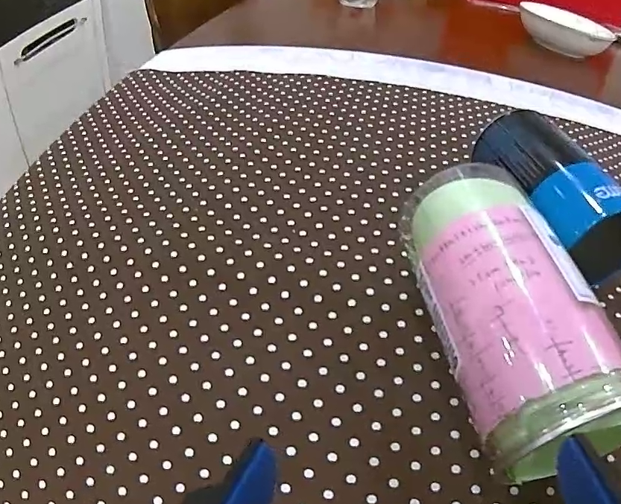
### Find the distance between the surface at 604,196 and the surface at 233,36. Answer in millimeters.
509

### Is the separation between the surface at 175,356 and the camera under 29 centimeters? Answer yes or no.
Yes.

